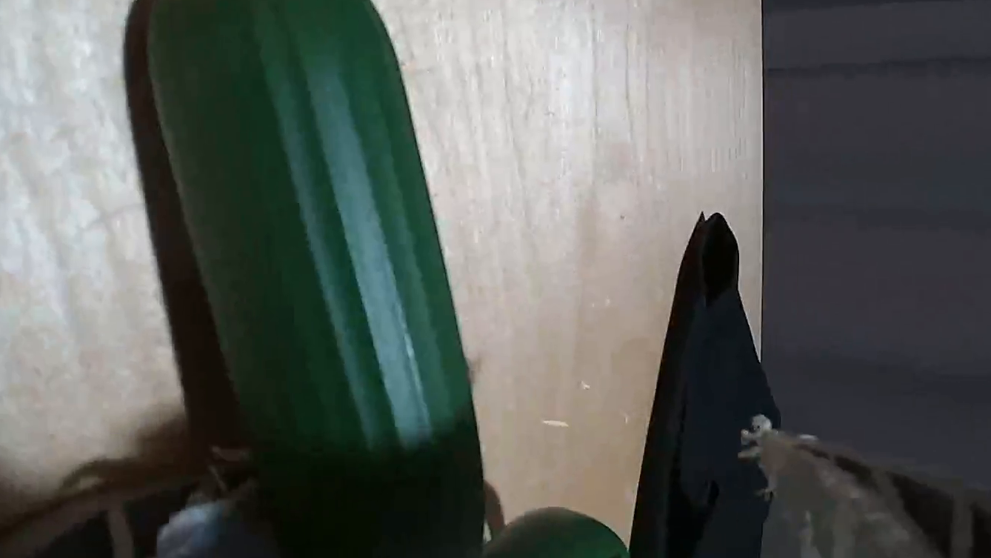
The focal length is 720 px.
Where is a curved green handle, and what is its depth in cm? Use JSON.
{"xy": [287, 130], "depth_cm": 8.0}
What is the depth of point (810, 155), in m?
0.927
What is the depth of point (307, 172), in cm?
8.1
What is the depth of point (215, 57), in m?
0.079
